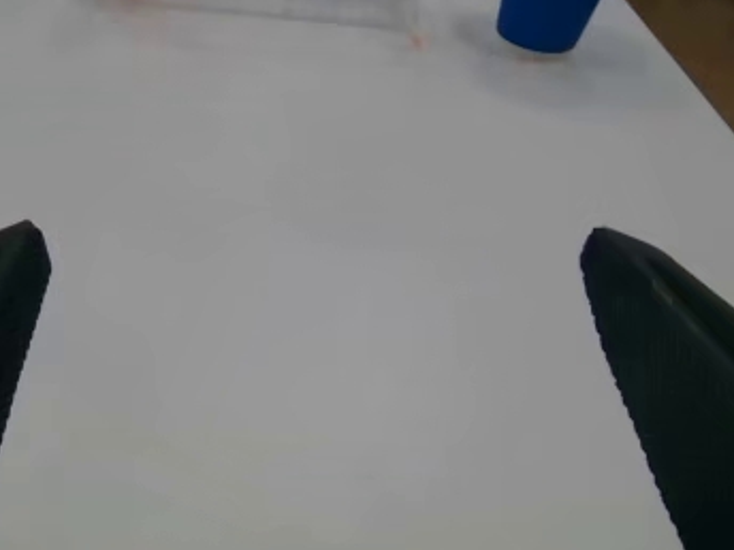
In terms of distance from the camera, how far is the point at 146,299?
0.953 ft

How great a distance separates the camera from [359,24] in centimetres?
51.9

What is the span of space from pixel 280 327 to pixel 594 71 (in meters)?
0.342

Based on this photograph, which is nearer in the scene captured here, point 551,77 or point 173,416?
point 173,416

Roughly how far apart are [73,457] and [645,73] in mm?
470

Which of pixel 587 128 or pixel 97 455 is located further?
pixel 587 128

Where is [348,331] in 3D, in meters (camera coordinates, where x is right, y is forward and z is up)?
(-0.009, 0.300, -0.024)

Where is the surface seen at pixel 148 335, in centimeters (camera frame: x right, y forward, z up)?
(-9.0, 27.6, -2.5)

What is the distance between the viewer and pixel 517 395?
0.292m

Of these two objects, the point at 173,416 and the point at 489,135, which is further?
the point at 489,135

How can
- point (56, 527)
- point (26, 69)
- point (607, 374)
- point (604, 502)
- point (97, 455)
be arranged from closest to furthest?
point (56, 527)
point (97, 455)
point (604, 502)
point (607, 374)
point (26, 69)

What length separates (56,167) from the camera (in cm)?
34.3

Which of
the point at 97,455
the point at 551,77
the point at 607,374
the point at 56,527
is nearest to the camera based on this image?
the point at 56,527

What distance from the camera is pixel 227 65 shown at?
448 millimetres

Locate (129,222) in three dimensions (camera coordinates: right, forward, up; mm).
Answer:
(-115, 323, 25)

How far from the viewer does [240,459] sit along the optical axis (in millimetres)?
245

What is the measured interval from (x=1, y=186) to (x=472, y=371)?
0.243 metres

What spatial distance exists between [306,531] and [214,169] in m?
0.204

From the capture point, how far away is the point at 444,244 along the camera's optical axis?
0.352 m

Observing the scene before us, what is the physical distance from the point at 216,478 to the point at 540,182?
0.255 meters

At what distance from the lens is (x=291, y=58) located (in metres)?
0.465

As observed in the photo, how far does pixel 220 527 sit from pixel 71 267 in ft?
0.458

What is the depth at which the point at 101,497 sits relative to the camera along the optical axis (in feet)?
0.735
